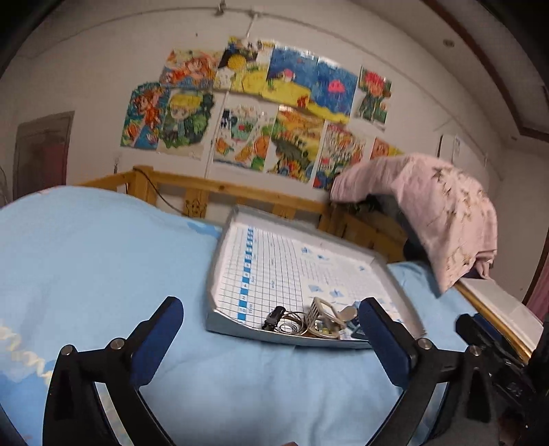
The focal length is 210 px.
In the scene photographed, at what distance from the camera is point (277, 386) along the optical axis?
17.7 cm

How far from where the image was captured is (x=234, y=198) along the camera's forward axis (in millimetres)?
1040

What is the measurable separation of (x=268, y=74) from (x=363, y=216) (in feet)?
2.834

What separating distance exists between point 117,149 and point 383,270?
51.58 inches

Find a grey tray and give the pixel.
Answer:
[219, 274]

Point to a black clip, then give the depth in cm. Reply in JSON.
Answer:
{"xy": [273, 317], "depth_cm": 23.9}

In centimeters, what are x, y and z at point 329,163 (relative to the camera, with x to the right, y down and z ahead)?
(31.7, -41.2, 107.2)

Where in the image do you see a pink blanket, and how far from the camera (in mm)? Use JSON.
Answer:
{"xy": [446, 213], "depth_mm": 419}

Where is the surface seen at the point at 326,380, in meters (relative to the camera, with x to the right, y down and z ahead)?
(0.063, 0.161, 0.196)

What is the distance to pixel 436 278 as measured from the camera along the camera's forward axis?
37.9cm

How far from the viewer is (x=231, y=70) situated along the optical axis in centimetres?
80.7

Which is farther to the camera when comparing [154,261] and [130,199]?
[130,199]

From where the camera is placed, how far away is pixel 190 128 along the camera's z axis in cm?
89.8

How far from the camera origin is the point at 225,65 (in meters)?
0.788

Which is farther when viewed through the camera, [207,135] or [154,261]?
[207,135]

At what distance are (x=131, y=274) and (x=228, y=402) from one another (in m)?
0.166

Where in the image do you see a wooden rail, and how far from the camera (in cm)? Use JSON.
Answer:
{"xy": [240, 195], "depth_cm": 101.9}

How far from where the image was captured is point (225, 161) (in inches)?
39.15

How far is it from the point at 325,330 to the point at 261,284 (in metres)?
0.108

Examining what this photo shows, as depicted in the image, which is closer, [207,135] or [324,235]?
[324,235]

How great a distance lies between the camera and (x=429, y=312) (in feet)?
1.059
